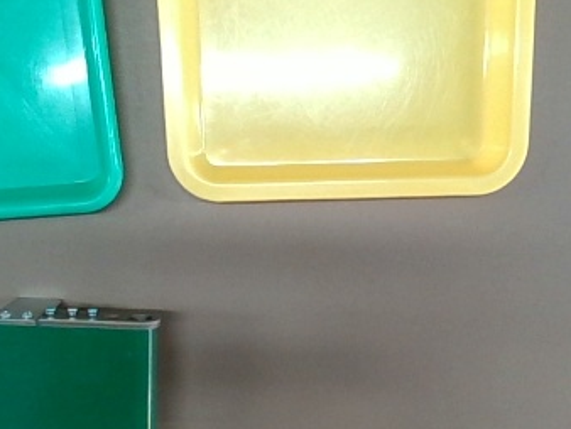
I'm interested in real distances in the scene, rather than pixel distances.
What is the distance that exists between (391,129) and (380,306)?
0.14 m

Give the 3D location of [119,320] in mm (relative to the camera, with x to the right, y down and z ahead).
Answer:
(-117, 74, 455)

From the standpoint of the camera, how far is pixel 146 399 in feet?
1.51

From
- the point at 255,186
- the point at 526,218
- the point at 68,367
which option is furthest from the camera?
the point at 526,218

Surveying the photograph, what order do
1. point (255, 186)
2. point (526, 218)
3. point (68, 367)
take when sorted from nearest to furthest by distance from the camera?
point (68, 367)
point (255, 186)
point (526, 218)

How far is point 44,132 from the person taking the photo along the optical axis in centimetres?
49.9

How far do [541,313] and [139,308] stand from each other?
0.33 meters

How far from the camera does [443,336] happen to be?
52.7 cm

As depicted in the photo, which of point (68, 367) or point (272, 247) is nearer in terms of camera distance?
point (68, 367)

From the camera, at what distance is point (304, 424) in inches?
20.88

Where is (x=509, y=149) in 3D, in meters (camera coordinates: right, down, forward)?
(0.167, -0.048, 0.493)

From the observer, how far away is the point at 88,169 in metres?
0.50

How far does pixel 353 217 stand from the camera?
20.23 inches

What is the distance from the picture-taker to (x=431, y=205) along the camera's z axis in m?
0.52

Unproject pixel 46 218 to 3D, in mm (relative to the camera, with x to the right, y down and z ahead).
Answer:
(-184, 4, 506)

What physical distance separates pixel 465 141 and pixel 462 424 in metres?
0.23

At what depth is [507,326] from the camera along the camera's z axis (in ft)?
1.73

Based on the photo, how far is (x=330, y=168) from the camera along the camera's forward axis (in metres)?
0.51

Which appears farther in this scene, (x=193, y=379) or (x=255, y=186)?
(x=193, y=379)

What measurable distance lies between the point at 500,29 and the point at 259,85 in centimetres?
18.3

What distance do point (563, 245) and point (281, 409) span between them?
10.44 inches

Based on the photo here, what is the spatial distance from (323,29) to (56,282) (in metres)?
0.28
